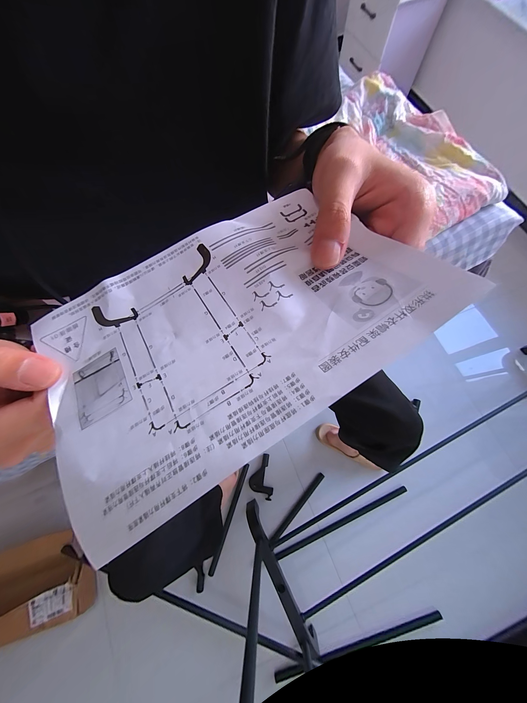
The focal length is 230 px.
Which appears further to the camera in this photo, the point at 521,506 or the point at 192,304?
the point at 521,506

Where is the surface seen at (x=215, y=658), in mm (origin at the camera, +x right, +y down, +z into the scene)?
(-172, 1106, 820)

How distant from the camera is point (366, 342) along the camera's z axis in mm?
101

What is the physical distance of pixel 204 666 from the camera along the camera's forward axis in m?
0.80

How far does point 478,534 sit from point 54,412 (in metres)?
1.82

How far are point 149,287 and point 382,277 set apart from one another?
0.14 m

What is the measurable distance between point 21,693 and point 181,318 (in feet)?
6.26

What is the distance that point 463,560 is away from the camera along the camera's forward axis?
1160 mm

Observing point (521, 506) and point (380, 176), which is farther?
point (521, 506)

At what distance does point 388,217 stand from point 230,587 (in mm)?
1149

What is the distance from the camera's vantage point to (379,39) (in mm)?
1281

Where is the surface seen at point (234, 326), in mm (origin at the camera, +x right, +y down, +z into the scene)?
(-16, -14, 124)

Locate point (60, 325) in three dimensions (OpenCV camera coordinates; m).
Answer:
(-0.124, -0.016, 0.139)

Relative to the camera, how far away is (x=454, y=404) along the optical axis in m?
1.46

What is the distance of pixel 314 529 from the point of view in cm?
85.2

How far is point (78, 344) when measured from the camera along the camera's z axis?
0.14 metres

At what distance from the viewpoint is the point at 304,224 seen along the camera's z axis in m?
0.15

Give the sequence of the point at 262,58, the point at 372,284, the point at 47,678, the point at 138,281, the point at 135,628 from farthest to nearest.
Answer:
the point at 47,678 → the point at 135,628 → the point at 262,58 → the point at 138,281 → the point at 372,284

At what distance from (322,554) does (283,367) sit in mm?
1065

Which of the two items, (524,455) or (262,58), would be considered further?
(524,455)

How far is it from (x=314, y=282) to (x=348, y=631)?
3.866ft

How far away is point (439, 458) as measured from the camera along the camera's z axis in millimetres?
1508

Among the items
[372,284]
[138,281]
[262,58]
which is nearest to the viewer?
[372,284]
